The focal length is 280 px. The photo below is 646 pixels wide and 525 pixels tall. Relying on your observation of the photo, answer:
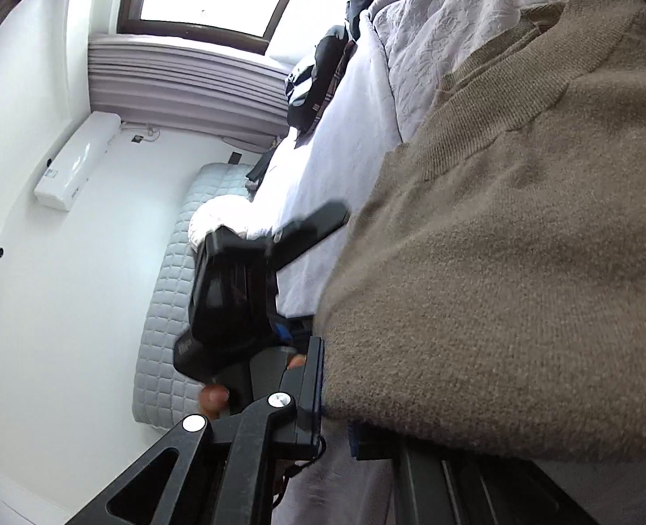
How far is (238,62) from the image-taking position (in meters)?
1.436

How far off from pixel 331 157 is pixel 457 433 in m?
0.474

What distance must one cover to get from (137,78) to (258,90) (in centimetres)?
99.1

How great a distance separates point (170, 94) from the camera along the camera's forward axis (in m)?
1.595

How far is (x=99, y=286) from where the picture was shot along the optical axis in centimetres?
125.5

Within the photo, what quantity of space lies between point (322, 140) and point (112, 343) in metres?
1.497

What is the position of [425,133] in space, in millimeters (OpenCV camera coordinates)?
(90, -117, 218)

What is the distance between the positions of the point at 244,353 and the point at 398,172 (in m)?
0.205

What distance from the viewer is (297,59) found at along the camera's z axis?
4.916 ft

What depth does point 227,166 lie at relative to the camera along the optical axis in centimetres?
175.6

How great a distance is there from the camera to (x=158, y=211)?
1.626 m

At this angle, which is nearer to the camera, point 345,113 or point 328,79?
point 345,113

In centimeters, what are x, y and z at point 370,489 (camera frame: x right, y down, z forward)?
(3.7, 18.3, 16.8)

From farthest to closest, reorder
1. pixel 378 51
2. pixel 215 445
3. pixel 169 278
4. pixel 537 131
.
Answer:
1. pixel 169 278
2. pixel 378 51
3. pixel 537 131
4. pixel 215 445

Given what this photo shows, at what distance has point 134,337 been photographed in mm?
1253

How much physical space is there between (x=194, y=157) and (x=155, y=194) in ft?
1.520

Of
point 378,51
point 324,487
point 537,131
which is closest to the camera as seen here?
point 537,131

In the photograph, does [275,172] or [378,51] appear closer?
[378,51]

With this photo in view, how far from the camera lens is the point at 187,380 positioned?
104.9cm

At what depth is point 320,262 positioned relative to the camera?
16.03 inches

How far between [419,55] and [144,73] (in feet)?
7.024

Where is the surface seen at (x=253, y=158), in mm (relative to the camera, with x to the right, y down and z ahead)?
(-584, -872, 2165)

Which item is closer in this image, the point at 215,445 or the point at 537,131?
the point at 215,445
